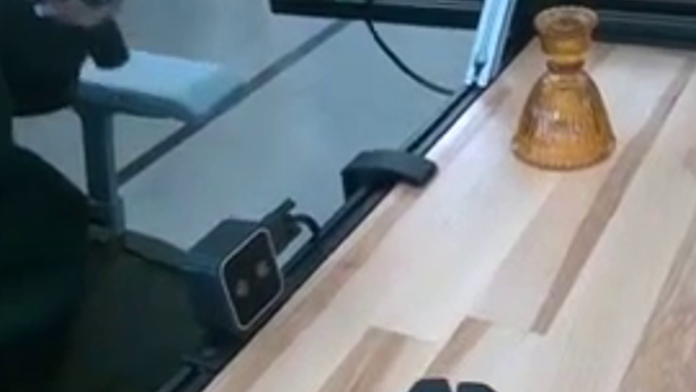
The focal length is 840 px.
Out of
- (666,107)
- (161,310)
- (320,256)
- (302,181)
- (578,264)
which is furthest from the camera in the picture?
(302,181)

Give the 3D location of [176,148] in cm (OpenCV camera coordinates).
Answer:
(-51.9, -13.9, 259.3)

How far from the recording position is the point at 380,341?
42.6 centimetres

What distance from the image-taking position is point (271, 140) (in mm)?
2544

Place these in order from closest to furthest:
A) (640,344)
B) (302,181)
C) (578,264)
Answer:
(640,344), (578,264), (302,181)

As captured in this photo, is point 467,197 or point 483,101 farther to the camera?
point 483,101

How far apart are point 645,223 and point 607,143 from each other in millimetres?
87

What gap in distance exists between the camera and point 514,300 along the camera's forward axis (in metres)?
0.441

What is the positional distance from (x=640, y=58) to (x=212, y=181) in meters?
1.814

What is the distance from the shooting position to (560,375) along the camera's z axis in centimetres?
38.9

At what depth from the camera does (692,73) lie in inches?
25.41

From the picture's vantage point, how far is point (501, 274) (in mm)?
463

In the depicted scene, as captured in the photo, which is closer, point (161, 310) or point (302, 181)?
point (161, 310)

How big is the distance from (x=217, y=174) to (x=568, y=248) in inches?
78.88

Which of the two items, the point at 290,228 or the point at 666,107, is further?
the point at 666,107

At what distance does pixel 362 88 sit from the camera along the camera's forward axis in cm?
279.1

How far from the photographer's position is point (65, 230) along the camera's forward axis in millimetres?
692

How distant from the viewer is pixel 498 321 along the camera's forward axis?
0.428 meters

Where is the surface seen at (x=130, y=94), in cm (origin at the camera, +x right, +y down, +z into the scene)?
(-23.3, -10.7, 91.9)

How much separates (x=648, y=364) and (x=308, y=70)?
2.654m

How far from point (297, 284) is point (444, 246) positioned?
90mm

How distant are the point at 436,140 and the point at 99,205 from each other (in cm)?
50.5

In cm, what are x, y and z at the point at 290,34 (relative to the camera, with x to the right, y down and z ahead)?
(-21.8, -60.7, 327.6)
